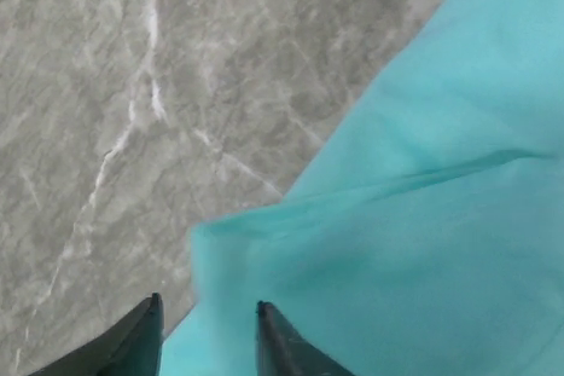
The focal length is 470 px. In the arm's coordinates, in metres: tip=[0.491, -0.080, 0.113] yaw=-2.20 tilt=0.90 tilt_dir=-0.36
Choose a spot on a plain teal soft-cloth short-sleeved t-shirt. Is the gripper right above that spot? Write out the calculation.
Plain teal soft-cloth short-sleeved t-shirt: pixel (440, 252)
Going straight down, the gripper lands at: (268, 289)
Error right in the picture ≈ 0.073 m
Error up in the picture ≈ 0.019 m
Picture right, in the arm's axes = (cos(yaw), sin(yaw)) = (cos(-2.20), sin(-2.20)) = (-0.589, -0.808)
Picture up, in the arm's axes = (-sin(yaw), cos(yaw)) = (0.808, -0.589)
Move = error right * picture right + error up * picture up = 0.073 * (-0.589, -0.808) + 0.019 * (0.808, -0.589) = (-0.028, -0.070) m
Goal = tip + move = (0.491, -0.080) + (-0.028, -0.070) = (0.463, -0.150) m
Length of the move = sqrt((-0.028)^2 + (-0.070)^2) = 0.075 m
Lined up (within 0.02 m)? 0.075 >= 0.02, so no
